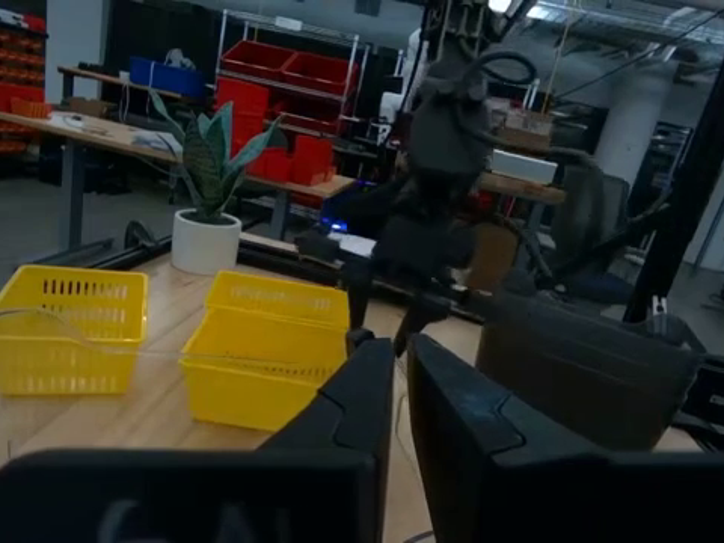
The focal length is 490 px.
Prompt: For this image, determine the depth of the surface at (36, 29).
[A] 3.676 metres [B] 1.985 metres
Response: A

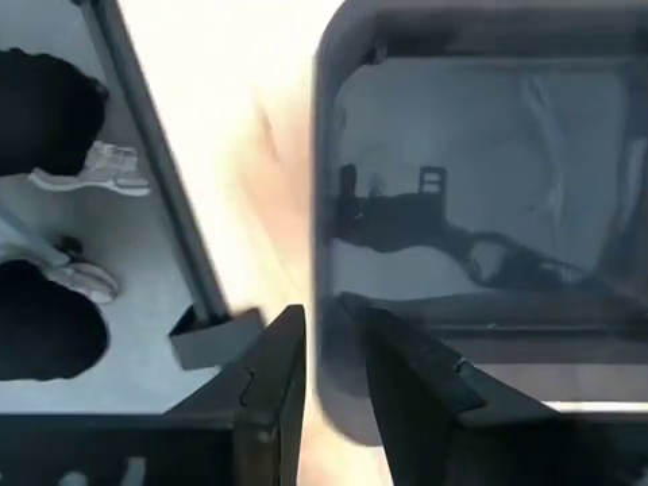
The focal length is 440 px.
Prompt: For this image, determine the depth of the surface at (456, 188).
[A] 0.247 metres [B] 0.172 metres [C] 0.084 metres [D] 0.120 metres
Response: A

